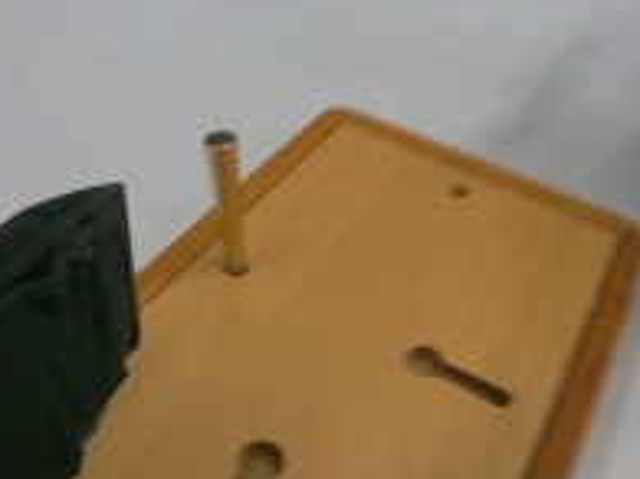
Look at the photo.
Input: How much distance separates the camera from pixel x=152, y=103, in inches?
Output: 11.5 inches
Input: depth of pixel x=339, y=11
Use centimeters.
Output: 35.8 centimeters
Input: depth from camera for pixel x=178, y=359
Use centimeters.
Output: 18.0 centimeters
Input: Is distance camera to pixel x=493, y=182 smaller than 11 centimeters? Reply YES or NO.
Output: NO
